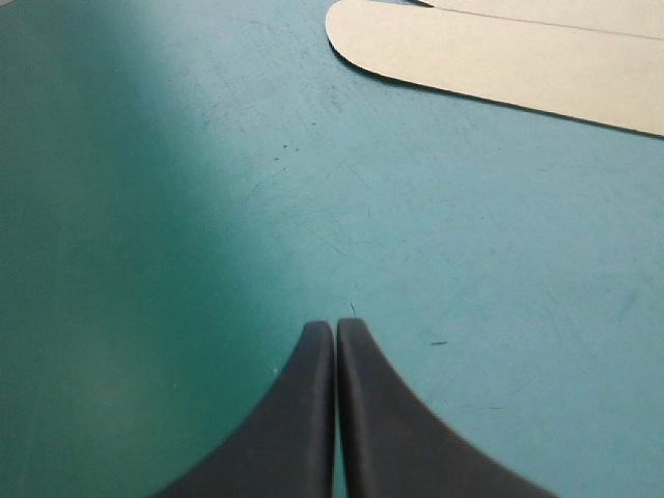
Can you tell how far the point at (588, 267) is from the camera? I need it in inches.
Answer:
around 11.3 in
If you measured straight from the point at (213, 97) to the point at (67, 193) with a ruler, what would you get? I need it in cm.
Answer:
around 13.4 cm
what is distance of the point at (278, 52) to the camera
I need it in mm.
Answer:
around 447 mm
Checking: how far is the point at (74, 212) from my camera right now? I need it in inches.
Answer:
around 14.6 in
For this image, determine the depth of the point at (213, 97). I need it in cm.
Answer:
around 42.5 cm
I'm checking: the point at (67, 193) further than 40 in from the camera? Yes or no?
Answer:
no
